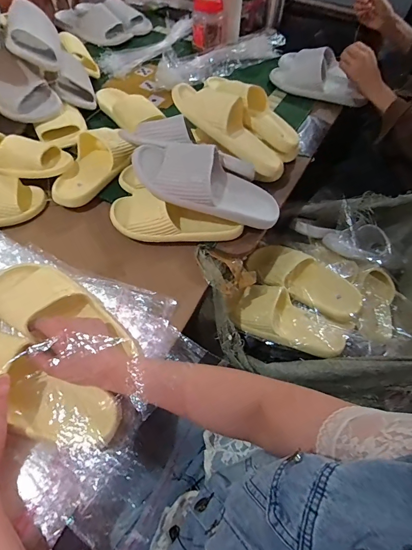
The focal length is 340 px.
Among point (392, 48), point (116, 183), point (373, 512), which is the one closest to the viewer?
point (373, 512)

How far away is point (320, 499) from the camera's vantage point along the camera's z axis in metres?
0.252

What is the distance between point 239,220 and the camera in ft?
2.080

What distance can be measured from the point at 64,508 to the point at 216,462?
20.2 cm

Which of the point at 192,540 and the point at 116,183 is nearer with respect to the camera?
the point at 192,540

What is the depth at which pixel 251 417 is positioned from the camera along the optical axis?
0.427 meters

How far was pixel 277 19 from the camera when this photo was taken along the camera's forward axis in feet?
3.786

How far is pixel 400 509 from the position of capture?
22.2 centimetres

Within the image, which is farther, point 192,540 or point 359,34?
point 359,34

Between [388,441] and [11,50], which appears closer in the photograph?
[388,441]

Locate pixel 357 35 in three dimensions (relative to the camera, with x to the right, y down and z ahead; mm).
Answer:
(432, -685, 980)

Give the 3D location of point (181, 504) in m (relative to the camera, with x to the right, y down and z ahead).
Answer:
(-0.033, 0.309, 0.462)

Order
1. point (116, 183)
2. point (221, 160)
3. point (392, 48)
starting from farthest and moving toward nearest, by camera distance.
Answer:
point (392, 48)
point (116, 183)
point (221, 160)

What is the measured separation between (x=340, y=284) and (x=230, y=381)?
392 mm

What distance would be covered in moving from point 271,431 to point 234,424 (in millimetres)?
48

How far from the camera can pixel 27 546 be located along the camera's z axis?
0.385m

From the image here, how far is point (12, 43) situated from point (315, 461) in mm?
859

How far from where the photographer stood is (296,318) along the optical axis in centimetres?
68.8

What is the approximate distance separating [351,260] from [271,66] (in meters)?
0.774

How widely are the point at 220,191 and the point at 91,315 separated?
31.3 centimetres

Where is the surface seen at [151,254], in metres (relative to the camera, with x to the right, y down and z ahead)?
(-0.101, -0.038, 0.633)

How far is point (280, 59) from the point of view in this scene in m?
1.064

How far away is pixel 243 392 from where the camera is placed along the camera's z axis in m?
0.437
